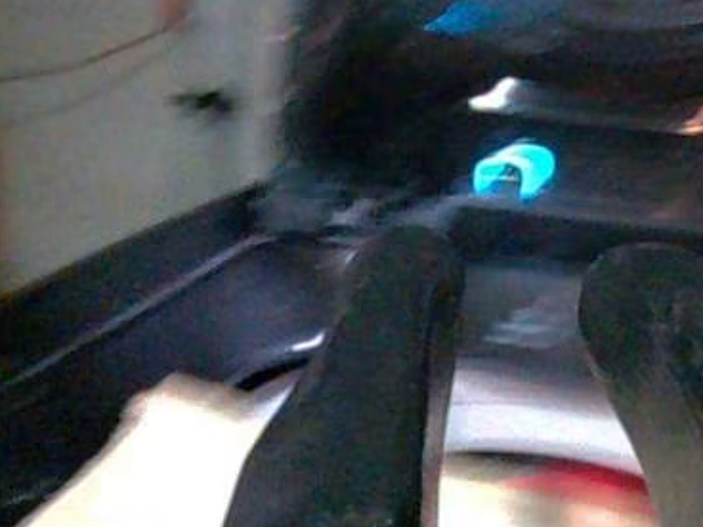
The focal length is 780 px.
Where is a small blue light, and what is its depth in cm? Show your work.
Location: (533, 161)
Opposite edges: (474, 169), (554, 169)
Apparent size = 554 - 474 = 80 px
True size ≈ 5.6 cm
Distance = focal length · true size / apparent size = 780 · 5.6 / 80 = 54.6 cm
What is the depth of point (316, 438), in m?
0.060
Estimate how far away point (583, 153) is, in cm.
53.8
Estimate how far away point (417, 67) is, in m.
0.534
